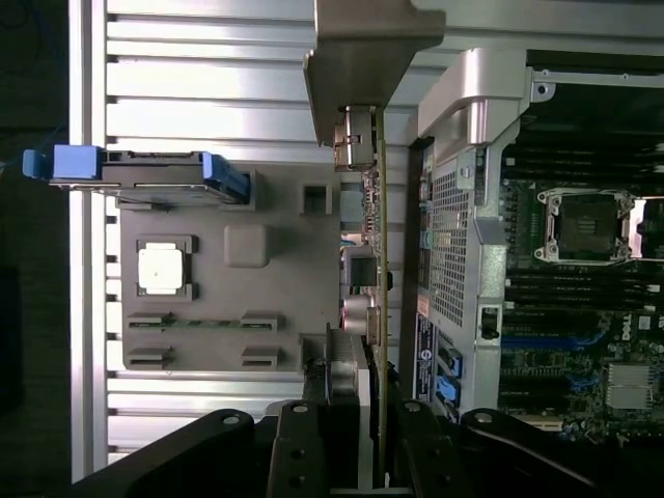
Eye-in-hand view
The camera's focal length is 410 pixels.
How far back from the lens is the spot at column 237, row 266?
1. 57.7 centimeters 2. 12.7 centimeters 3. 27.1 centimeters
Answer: 3
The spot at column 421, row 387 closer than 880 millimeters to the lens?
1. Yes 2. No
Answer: 1
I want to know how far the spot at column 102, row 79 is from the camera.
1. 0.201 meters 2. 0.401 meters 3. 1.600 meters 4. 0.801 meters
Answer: 2
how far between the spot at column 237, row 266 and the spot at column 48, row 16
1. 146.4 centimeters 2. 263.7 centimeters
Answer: 1
